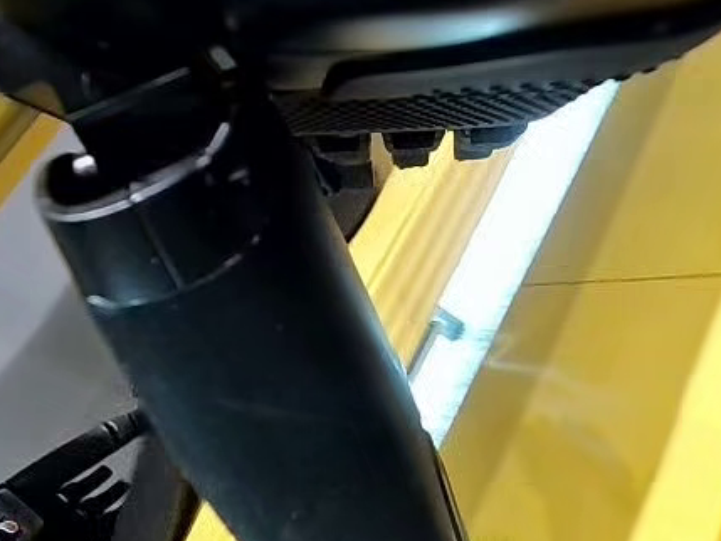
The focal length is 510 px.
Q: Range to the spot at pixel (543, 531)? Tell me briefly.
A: The depth is 55.8 cm.
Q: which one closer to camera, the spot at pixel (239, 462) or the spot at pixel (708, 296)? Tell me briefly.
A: The spot at pixel (239, 462) is closer to the camera.
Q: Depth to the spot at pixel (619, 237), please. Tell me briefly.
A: Maybe 71.7 cm.
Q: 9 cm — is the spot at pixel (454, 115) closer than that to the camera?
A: Yes
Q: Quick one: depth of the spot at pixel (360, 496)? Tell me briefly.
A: Estimated at 6.6 cm.
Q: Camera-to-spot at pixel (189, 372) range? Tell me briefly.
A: 5.8 cm or so.
